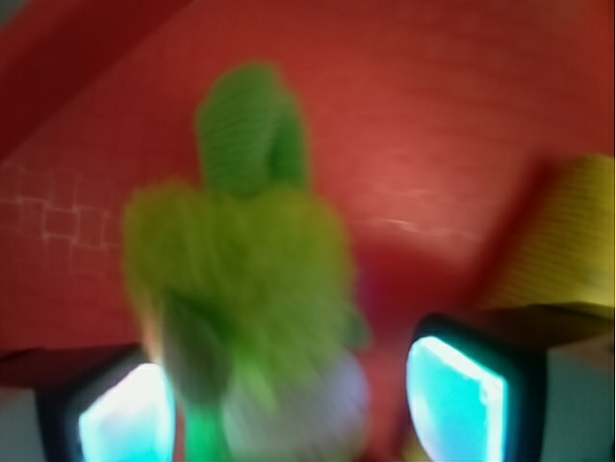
What's the distance from my viewpoint to the surface at (498, 164)? No need to be exact. Answer in a sentence.
Answer: The surface at (498, 164) sits about 3 in away.
Camera distance of the surface at (134, 82)? No need to be exact. Answer in a sentence.
Answer: It's about 3 in away.
camera to the surface at (83, 153) distance pls
No need to be exact. Tell me briefly.
Answer: Maybe 3 in.
How much distance separates the camera from the surface at (105, 261)? No need to be exact. Tell me briefly.
Answer: Looks like 3 in.
